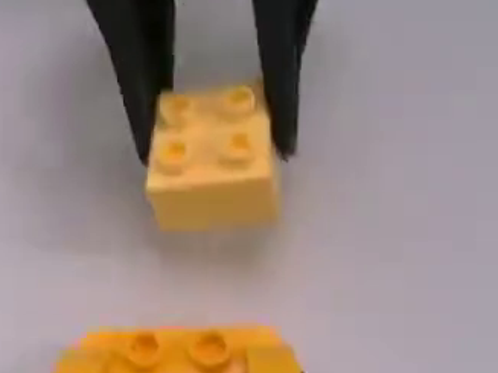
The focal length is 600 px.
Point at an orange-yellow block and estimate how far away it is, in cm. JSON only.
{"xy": [212, 163], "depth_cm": 15.0}
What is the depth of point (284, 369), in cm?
12.8
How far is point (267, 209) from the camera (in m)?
0.153
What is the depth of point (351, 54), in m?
0.245
